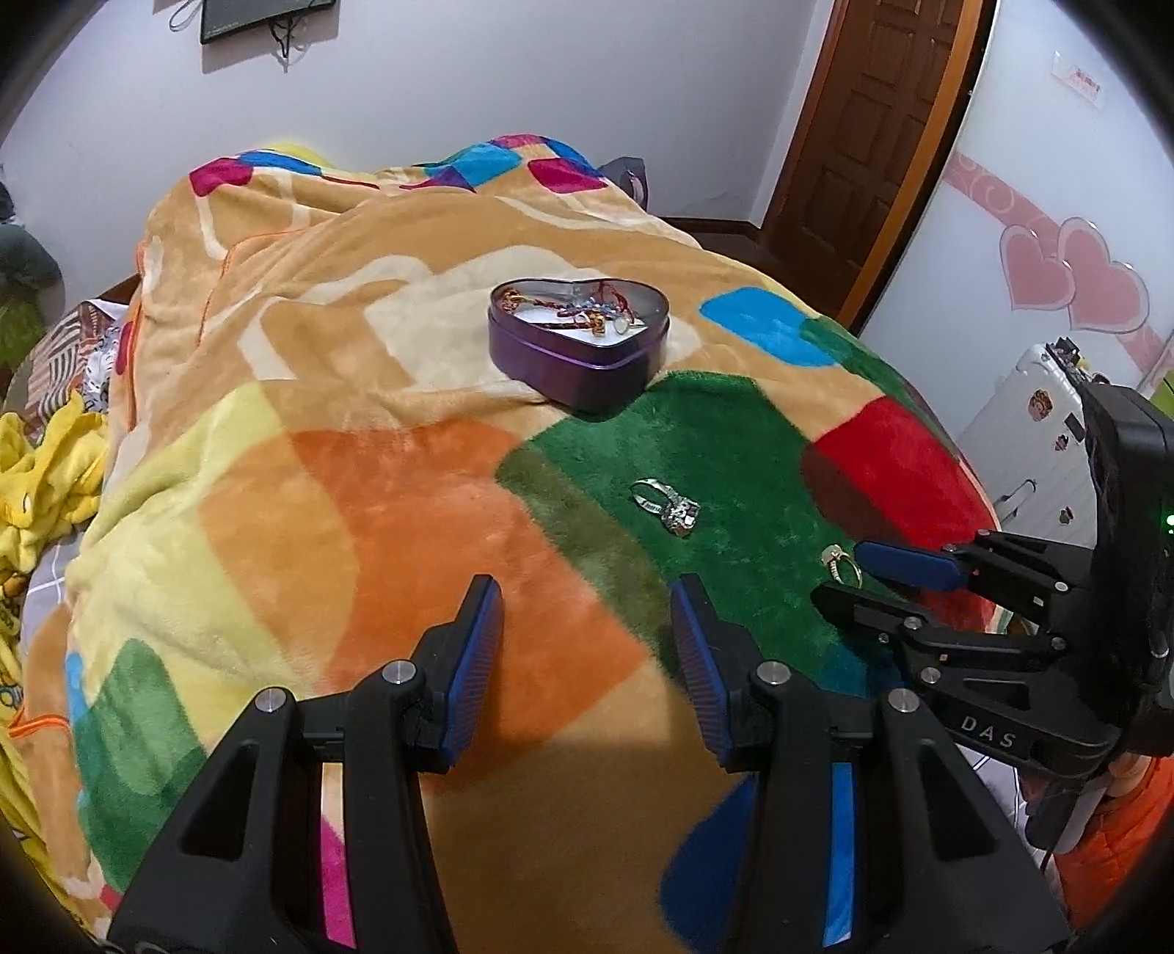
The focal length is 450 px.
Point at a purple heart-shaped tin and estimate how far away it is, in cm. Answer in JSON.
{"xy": [601, 352], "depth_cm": 19.4}
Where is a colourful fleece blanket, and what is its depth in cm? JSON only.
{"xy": [323, 448], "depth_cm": 15.6}
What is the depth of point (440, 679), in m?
0.077
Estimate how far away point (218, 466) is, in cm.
13.4
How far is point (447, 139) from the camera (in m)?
1.098
